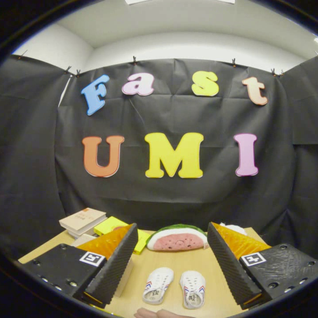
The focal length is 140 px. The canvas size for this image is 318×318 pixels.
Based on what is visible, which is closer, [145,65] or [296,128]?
[296,128]

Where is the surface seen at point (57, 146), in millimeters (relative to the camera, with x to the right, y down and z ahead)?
(-822, -123, 919)

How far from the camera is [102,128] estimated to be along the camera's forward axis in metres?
0.90

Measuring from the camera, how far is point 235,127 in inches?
29.88

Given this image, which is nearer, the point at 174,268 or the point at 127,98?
the point at 174,268

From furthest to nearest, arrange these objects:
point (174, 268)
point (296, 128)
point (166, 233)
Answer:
point (296, 128), point (166, 233), point (174, 268)

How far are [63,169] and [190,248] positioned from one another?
102.1 centimetres

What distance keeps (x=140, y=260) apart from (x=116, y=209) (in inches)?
18.89

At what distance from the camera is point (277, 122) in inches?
27.34

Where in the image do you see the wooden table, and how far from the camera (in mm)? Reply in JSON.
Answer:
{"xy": [174, 265], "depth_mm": 405}

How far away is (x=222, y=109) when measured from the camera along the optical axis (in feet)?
2.55

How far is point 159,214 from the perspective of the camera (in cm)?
82.1

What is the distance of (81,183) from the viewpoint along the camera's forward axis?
0.90 metres

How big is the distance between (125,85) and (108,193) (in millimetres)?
855

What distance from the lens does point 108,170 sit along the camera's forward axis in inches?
34.62

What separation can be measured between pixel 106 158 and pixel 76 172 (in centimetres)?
29.0

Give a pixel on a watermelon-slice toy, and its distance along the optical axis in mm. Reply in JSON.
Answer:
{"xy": [177, 238], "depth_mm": 494}

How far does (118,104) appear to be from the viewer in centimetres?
87.9

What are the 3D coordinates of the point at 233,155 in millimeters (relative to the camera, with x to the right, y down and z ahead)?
(432, -28, 753)
